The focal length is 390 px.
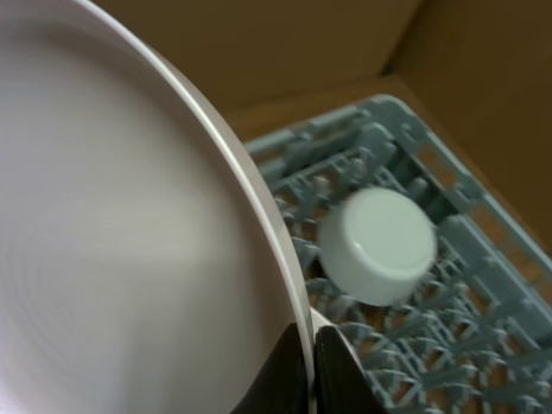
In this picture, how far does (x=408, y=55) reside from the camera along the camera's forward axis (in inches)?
24.32

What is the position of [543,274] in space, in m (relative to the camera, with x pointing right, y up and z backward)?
(0.284, -0.072, -0.385)

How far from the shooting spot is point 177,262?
0.392 ft

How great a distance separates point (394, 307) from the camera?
0.39 meters

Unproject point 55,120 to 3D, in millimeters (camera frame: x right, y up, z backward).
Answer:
(-65, 26, -120)

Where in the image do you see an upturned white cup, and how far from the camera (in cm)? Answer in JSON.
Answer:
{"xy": [375, 244], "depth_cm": 33.8}

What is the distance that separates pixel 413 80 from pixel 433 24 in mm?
91

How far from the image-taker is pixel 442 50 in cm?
56.9

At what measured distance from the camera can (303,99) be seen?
21.91 inches

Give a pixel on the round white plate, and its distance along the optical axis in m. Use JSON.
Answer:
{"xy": [88, 230], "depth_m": 0.128}

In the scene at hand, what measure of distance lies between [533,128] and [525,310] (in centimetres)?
25.7

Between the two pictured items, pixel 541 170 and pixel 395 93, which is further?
pixel 395 93

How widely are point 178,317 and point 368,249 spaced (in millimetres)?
238

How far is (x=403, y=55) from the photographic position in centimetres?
62.8

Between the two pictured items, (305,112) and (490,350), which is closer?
(490,350)

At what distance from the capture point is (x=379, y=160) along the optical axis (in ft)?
1.51

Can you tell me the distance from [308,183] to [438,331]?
0.692ft

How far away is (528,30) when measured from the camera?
464 millimetres

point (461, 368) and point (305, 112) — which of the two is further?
point (305, 112)
